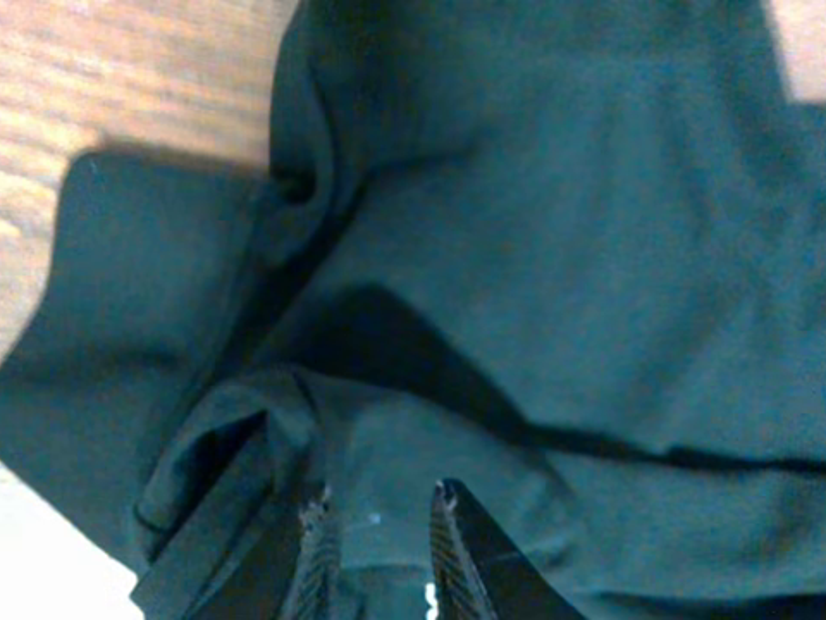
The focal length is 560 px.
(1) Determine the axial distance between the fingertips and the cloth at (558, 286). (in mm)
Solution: 151 mm
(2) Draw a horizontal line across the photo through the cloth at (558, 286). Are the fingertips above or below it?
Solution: below
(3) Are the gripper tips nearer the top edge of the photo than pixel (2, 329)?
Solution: no
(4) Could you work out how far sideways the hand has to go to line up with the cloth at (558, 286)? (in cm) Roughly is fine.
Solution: 8 cm to the right
